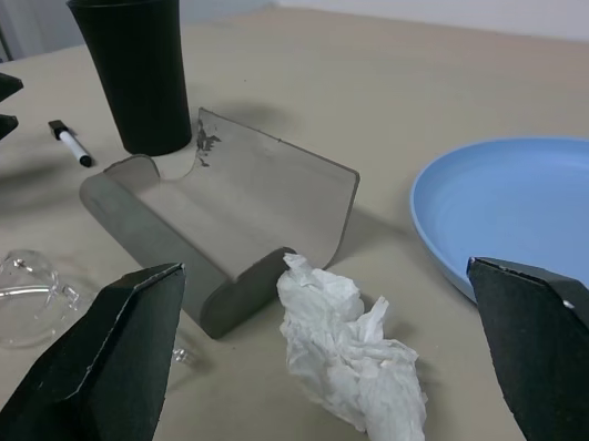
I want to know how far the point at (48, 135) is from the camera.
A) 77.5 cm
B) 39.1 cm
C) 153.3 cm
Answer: B)
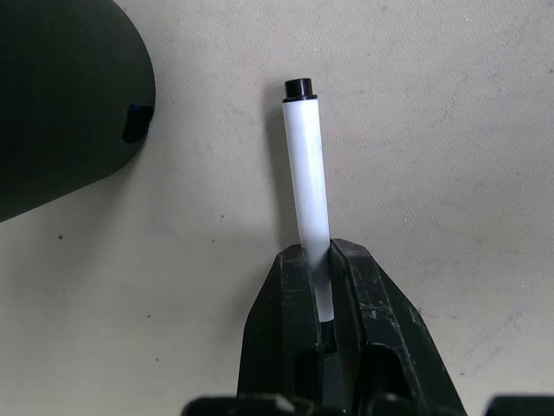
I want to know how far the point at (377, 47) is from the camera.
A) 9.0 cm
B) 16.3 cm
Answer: A)
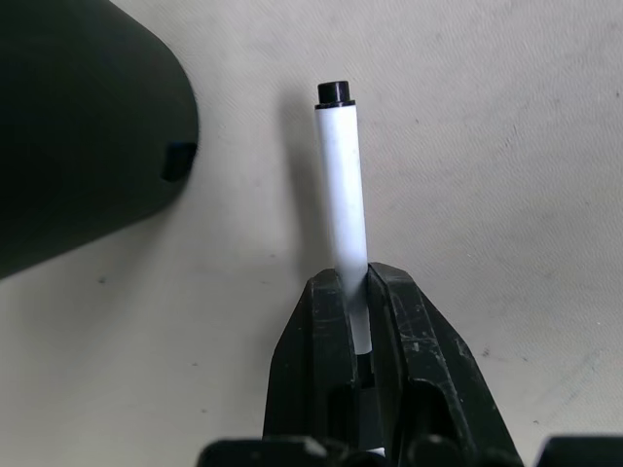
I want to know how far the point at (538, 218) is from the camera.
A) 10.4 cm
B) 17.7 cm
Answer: A)
